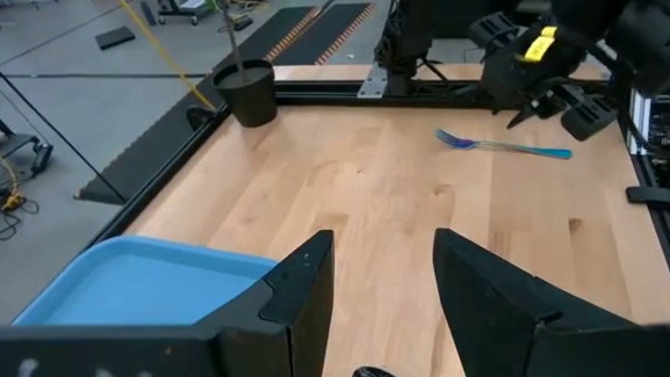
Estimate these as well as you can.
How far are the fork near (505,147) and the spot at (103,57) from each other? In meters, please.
4.481 m
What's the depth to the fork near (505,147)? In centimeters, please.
57.2 cm
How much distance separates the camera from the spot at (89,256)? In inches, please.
21.3 in
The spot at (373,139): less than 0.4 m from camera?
no
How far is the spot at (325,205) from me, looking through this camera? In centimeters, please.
55.7 cm
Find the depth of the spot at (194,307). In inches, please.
18.5 in
